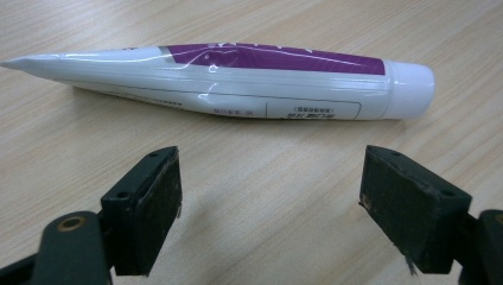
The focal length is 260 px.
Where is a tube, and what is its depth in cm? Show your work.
Position in the image: (247, 80)
Endpoints: (215, 113), (219, 44)
Size in pixels = sqrt((219 - 215)^2 + (113 - 44)^2) = 69 px
Physical size ≈ 3.4 cm
Distance from the camera = focal length * physical size / size in pixels = 260 * 3.4 / 69 = 12.8 cm
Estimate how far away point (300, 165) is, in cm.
12.9
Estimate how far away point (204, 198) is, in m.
0.122
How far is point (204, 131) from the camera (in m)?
0.140
